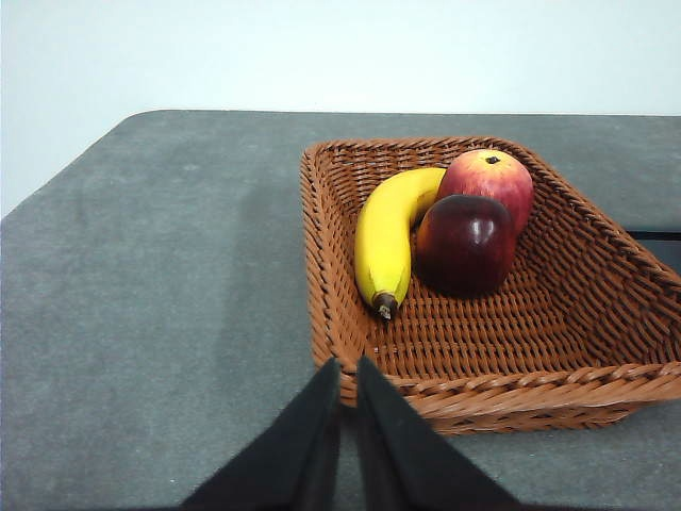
Compute the depth of the maroon fruit at [464, 245] in camera coordinates. [centimeters] Roughly is fine. Don't use digits. -> Thirty centimetres.
Do you think the point at [410, 44] or the banana at [386, 241] is closer to the camera? -> The banana at [386, 241].
For this image, is the camera closer to the point at [403, 16] or not, when compared with the point at [16, 225]? -> No.
From the camera, how far is the red-orange fruit at [490, 180] in centimeters? Roughly is fine. Don't use digits. -> Thirty-four centimetres.
What's the z-distance of the point at [33, 385] from the camera in centimeters? Roughly is fine. Don't use digits. -> Twenty-seven centimetres.
Determine whether the point at [625, 342] or the point at [329, 85] is closer to the camera. -> The point at [625, 342].
Estimate how far from the lens the point at [368, 318] is. [centimeters] Roughly is fine. Don't use digits. -> Thirty centimetres.
Estimate how far the point at [329, 85] lies from the maroon fruit at [464, 245] in the physical scene. [centimeters] Roughly is fine. Don't use digits. -> Forty-seven centimetres.
